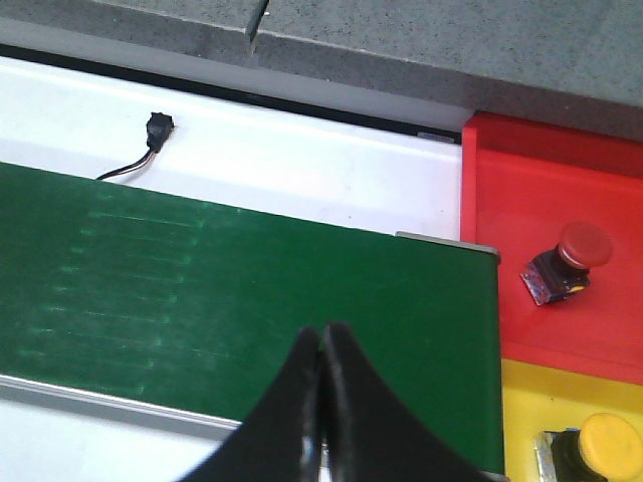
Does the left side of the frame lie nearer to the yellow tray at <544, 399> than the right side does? no
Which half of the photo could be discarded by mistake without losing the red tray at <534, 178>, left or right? left
